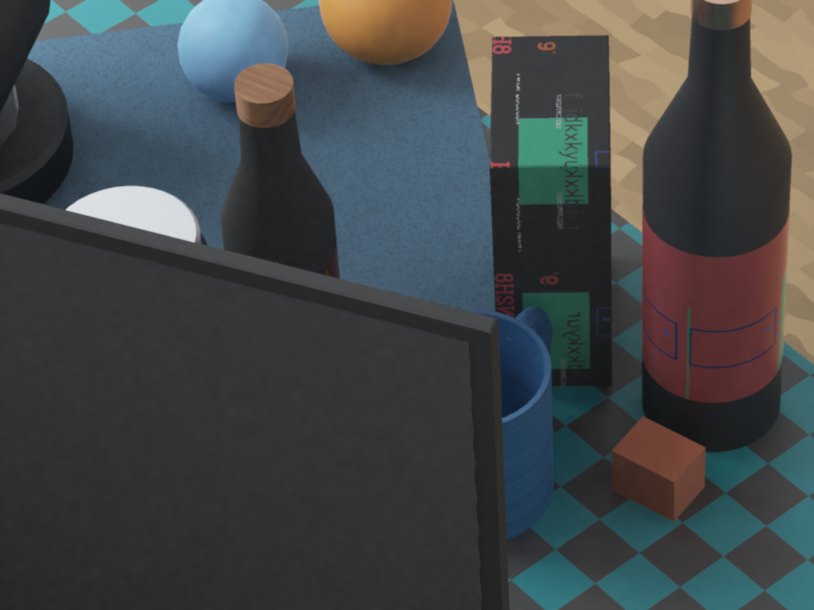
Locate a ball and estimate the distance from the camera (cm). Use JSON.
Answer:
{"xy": [229, 44], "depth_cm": 202.2}

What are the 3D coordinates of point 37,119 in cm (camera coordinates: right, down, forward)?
(-21.7, -10.9, 201.6)

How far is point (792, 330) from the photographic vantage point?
9.049ft

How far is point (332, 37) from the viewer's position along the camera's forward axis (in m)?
2.068

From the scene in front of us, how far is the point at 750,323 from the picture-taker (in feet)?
5.875

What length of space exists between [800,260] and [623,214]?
0.155 metres

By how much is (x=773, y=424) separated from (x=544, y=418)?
15.5cm

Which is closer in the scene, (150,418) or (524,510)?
(150,418)

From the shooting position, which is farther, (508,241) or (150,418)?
(508,241)

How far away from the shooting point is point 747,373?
1818mm

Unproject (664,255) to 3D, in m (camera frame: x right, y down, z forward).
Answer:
(0.133, -0.026, 1.767)

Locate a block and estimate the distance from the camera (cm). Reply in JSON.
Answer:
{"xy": [658, 469], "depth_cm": 180.9}

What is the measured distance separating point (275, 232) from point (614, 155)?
1.163m

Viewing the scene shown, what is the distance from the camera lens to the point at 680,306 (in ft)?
5.852

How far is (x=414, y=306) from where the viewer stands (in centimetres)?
129.8

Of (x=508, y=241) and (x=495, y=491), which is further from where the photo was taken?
(x=508, y=241)

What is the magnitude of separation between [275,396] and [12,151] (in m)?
0.671

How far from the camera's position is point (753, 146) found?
5.632 ft

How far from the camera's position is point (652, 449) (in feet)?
5.966
